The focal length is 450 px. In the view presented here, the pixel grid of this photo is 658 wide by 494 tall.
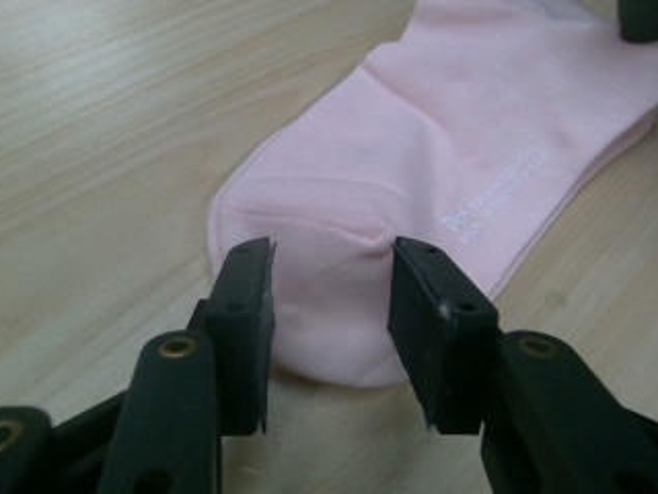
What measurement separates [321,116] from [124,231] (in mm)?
71

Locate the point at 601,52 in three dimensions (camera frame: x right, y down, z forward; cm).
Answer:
(10.2, -7.3, 17.7)

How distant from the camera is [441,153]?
14.8 cm

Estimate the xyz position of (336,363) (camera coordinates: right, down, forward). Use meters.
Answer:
(0.001, 0.025, 0.098)

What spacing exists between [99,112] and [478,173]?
0.407 feet

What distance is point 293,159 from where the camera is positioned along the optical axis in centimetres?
12.2

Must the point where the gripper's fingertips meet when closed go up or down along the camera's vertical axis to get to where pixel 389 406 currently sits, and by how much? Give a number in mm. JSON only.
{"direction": "down", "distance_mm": 32}

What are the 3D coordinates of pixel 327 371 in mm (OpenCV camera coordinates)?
(0, 27, 99)

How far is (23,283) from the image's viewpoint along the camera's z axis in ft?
0.360

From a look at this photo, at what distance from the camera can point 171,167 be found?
135 millimetres

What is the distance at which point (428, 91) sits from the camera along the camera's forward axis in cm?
16.0

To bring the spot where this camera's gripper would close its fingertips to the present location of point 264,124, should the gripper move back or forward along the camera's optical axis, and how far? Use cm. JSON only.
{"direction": "forward", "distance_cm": 3.6}

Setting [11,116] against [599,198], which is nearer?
[11,116]

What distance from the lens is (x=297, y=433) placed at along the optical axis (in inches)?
4.21

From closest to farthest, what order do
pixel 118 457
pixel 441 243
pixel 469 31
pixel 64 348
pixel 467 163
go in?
pixel 118 457, pixel 64 348, pixel 441 243, pixel 467 163, pixel 469 31

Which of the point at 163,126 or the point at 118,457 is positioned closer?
the point at 118,457

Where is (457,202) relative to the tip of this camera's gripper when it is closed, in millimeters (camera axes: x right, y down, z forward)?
(39, -21, 24)

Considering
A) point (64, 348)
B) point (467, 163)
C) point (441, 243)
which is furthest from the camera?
point (467, 163)

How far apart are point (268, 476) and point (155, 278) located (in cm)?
5.7

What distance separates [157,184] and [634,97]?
0.169 meters

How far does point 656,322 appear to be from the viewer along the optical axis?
143 millimetres

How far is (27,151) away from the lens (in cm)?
12.8

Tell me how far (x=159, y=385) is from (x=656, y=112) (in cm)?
22.0

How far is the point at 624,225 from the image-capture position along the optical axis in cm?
16.0

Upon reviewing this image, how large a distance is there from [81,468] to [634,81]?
20.5 centimetres

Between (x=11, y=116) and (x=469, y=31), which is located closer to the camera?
(x=11, y=116)

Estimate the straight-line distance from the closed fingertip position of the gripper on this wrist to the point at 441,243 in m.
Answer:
0.035
